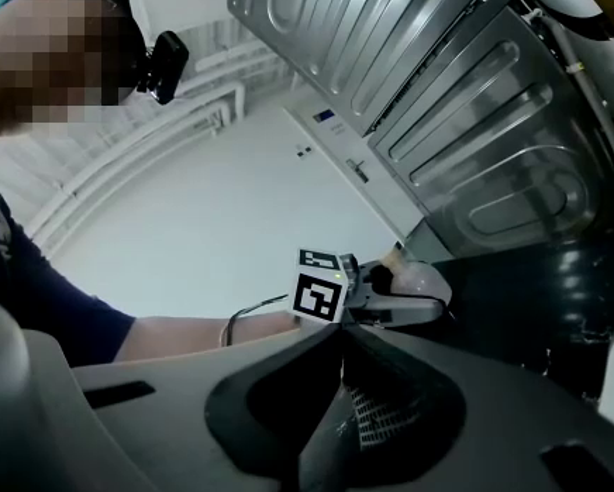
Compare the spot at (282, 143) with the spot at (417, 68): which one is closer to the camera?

the spot at (417, 68)

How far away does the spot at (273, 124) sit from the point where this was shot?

around 6.8 feet

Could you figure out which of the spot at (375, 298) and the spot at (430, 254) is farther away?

the spot at (430, 254)

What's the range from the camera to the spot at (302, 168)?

around 6.8 feet

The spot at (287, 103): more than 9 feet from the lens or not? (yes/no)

no

